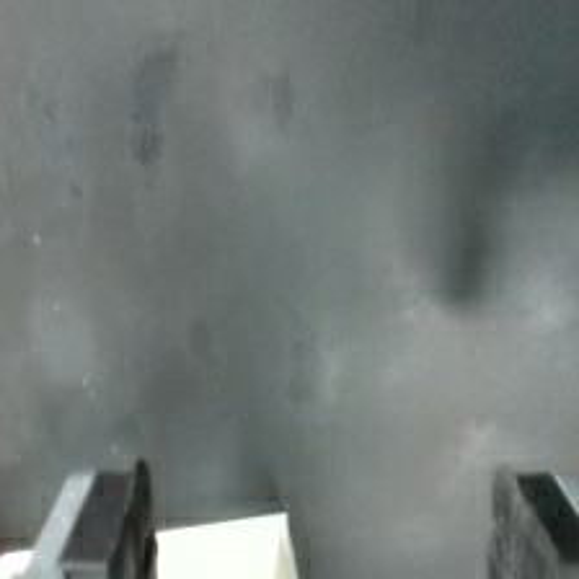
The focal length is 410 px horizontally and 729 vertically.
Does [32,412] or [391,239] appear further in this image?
[32,412]

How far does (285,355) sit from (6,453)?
0.10 metres

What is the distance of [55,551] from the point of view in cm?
6.5

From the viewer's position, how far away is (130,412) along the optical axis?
0.13 metres

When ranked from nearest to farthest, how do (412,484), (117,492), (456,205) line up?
(117,492) < (456,205) < (412,484)

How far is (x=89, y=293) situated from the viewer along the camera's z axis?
118 millimetres

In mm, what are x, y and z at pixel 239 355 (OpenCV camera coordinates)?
(-15, 11, 116)

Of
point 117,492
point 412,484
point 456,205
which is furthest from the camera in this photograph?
point 412,484

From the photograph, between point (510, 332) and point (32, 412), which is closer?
point (510, 332)

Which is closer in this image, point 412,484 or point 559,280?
point 559,280

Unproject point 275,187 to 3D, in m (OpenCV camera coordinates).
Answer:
(-0.005, -0.014, 0.102)

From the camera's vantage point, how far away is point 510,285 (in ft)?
0.33

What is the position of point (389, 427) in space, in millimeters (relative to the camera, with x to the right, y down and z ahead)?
(27, 23, 114)

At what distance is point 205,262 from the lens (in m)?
0.11

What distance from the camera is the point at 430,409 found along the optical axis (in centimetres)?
11.1

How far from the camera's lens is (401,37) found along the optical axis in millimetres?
89

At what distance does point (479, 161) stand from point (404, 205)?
0.02 metres

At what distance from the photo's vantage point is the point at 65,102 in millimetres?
104

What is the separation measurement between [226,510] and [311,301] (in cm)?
5.2

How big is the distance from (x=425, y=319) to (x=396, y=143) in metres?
0.03

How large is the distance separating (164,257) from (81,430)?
0.05m

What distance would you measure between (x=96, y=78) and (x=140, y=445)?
0.06m

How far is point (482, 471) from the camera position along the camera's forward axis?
0.372 feet
